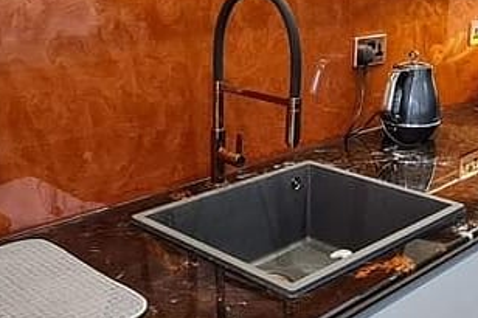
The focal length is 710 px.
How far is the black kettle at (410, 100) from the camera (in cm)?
193.4
